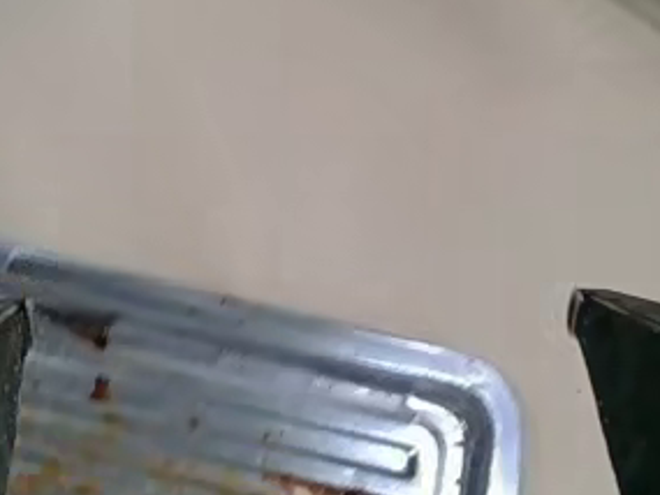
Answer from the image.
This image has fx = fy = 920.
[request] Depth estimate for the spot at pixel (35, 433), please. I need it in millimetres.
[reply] approximately 210 millimetres
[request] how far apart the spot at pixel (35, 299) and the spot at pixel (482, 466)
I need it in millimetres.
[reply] approximately 116 millimetres
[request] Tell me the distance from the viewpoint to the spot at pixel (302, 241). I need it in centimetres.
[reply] approximately 24.7 centimetres
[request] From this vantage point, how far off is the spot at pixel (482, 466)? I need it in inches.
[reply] approximately 8.5 inches
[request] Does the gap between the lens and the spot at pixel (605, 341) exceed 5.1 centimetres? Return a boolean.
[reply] true
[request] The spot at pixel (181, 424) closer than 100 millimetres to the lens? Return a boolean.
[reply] false
